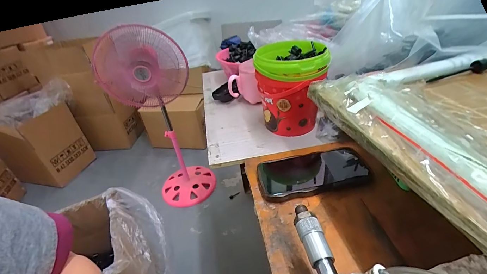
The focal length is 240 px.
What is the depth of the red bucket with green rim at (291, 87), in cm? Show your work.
Edge pixels: (291, 40), (291, 136)
Real span ≈ 19.0 cm
Span in the image = 136 − 40 = 96 px
Distance = focal length × real span ÷ span in the image = 240 × 19.0 ÷ 96 = 47.5 cm
